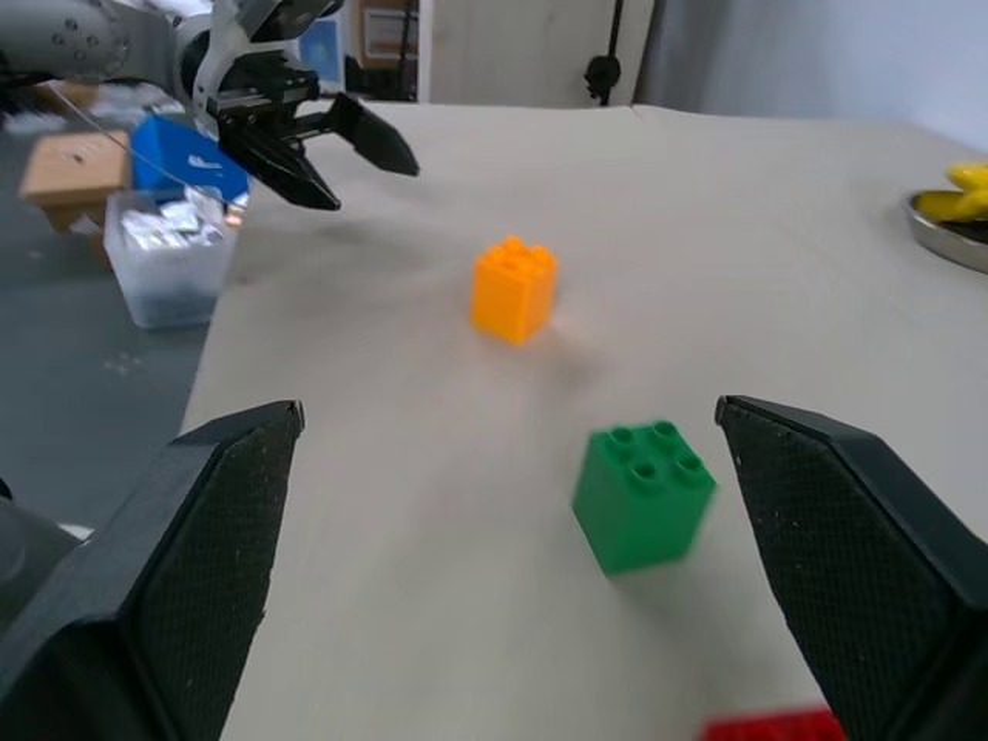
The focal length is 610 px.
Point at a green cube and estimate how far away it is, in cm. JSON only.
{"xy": [646, 487], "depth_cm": 18.8}
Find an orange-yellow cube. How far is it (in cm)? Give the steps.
Pixel: (516, 274)
Endpoints: (506, 340), (520, 240)
Size in the image = √((520 - 506)² + (340 - 240)²) = 101 px
Real size ≈ 5.1 cm
Depth = focal length · real size / size in the image = 610 · 5.1 / 101 = 30.8 cm
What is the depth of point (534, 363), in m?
0.302
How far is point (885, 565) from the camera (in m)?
0.064
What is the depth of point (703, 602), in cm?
20.3
